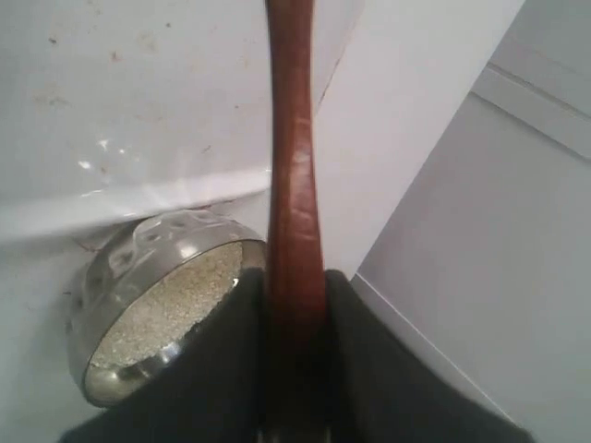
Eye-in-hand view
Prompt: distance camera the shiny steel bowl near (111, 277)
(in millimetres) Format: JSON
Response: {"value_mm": 271}

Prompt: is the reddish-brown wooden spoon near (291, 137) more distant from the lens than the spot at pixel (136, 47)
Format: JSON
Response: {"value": false}

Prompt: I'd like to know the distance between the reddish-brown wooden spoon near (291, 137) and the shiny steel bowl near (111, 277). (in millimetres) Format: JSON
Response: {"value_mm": 211}

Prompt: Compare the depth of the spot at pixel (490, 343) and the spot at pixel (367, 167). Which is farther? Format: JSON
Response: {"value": "spot at pixel (490, 343)"}

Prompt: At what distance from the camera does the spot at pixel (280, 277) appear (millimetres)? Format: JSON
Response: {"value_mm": 98}

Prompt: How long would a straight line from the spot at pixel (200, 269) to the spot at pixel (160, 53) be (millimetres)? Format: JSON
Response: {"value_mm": 148}

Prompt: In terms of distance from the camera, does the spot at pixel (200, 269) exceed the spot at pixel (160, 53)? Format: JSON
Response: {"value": true}

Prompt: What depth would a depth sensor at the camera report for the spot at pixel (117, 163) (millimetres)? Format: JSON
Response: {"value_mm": 259}

